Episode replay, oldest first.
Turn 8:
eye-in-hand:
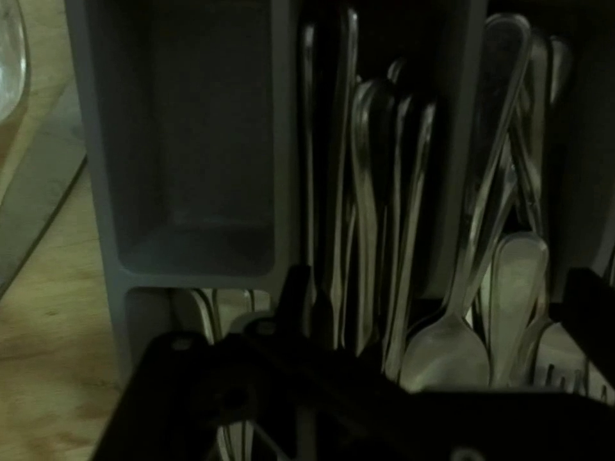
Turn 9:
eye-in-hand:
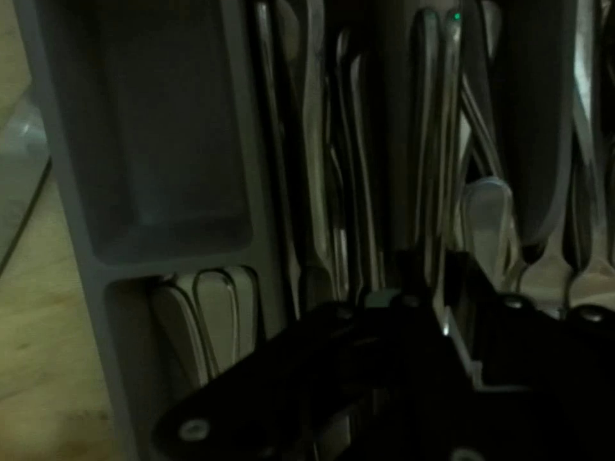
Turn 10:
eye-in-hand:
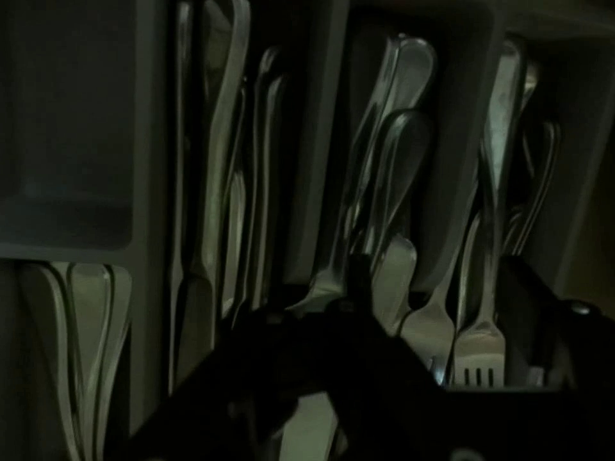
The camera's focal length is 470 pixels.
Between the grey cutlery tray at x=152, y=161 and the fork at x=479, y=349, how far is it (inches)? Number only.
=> 6.9
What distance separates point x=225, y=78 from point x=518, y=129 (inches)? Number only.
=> 5.5
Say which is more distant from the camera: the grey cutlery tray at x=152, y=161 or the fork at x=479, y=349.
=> fork
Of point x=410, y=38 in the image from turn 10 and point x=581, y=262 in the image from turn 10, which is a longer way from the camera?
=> point x=581, y=262 in the image from turn 10
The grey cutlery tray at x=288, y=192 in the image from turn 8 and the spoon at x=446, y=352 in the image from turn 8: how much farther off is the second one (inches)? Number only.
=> 1.4
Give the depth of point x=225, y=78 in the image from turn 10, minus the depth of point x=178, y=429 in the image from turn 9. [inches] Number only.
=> 3.9
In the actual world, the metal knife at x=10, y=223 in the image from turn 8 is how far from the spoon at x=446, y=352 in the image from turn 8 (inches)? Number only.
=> 8.3
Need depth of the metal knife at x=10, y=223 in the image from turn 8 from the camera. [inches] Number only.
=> 9.1
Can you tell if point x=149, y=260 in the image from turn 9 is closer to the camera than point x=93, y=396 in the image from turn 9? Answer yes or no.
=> Yes
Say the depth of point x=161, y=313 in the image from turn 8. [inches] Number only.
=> 8.8
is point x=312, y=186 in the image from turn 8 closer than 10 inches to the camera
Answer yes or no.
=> Yes
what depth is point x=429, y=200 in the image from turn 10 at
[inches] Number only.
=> 8.6
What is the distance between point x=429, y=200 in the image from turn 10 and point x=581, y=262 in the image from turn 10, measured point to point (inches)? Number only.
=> 4.1
